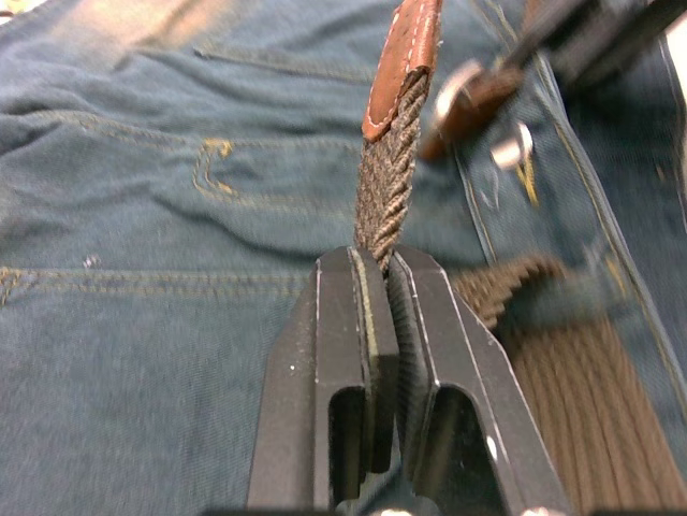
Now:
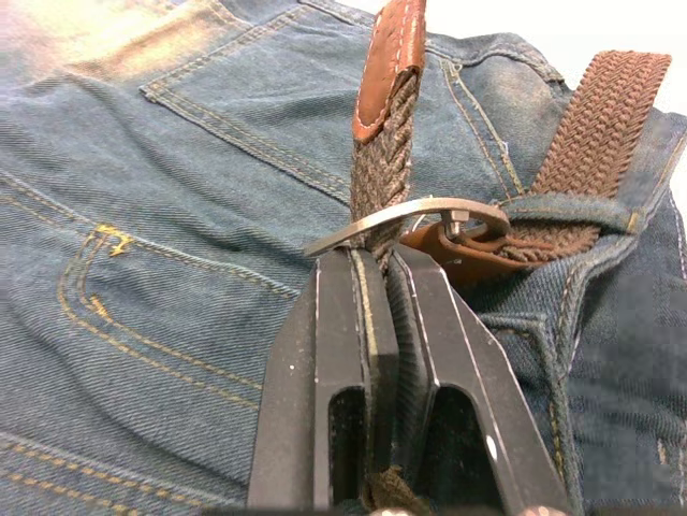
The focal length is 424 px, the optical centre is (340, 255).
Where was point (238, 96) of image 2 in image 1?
[272, 36]
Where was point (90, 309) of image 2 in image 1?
[221, 189]
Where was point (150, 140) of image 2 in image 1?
[218, 79]
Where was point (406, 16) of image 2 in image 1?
moved
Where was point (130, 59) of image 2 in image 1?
[176, 28]
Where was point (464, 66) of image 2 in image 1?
out of view
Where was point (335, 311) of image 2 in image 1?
on the gripper
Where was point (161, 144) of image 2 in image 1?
[228, 80]
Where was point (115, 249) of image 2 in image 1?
[223, 152]
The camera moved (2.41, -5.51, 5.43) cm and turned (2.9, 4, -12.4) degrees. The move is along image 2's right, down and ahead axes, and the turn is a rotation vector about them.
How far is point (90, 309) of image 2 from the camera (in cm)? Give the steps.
In image 1: (221, 189)
Lens distortion: small
Corrected for the turn = (221, 189) rotated by (-2.9, -4, 12.4) degrees = (205, 182)
Parallax in y = 182 − 309 = -127 px
Pixels from centre = 182 − 255 = -73 px
Depth = (focal length × move down − pixels from centre × move ahead) ÷ parallax = (424 × (-5.51) − (-73) × 5.43) ÷ (-127) = (-2336.24 − (-396.39)) ÷ (-127) = -1939.85 ÷ (-127) = 15.3 cm
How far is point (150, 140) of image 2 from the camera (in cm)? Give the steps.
In image 1: (218, 79)
Lens distortion: small
Corrected for the turn = (218, 79) rotated by (-2.9, -4, 12.4) degrees = (227, 75)
Parallax in x = 227 − 150 = 77 px
Pixels from centre = 227 − 340 = -113 px
Depth = (focal length × move right − pixels from centre × move ahead) ÷ parallax = (424 × 2.41 − (-113) × 5.43) ÷ 77 = (1021.84 − (-613.59)) ÷ 77 = 1635.43 ÷ 77 = 21.2 cm
